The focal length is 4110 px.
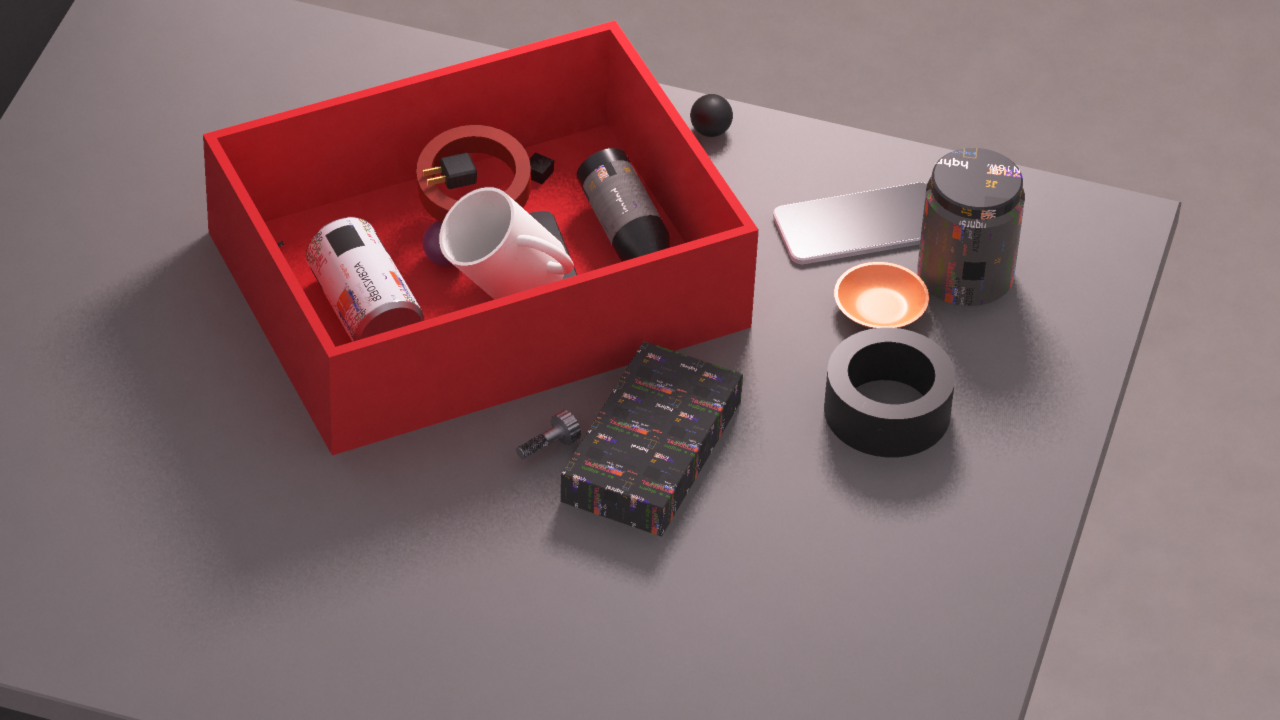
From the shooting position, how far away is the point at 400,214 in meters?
3.734

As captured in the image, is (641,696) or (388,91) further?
(388,91)

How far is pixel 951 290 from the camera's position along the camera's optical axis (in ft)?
12.015

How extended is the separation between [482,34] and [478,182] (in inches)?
63.54

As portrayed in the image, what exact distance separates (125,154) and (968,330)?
79.2cm

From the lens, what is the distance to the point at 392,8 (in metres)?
5.389

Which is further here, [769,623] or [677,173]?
[677,173]

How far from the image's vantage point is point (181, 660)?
3359mm

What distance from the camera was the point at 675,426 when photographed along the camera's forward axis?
11.527ft

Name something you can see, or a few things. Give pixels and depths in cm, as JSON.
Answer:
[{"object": "plug", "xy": [454, 171], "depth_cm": 365.4}, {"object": "mug", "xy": [501, 244], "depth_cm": 355.6}]

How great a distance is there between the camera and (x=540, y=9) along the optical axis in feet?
17.709

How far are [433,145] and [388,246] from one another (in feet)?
0.330

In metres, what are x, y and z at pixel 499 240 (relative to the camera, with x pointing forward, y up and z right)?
(3.656, 0.106, -0.125)

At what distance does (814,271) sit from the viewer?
12.153ft

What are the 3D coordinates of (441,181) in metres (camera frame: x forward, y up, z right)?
(3.659, 0.159, -0.177)

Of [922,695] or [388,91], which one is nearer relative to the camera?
[922,695]

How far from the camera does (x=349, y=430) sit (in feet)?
11.526

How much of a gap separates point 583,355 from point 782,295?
21.1 cm
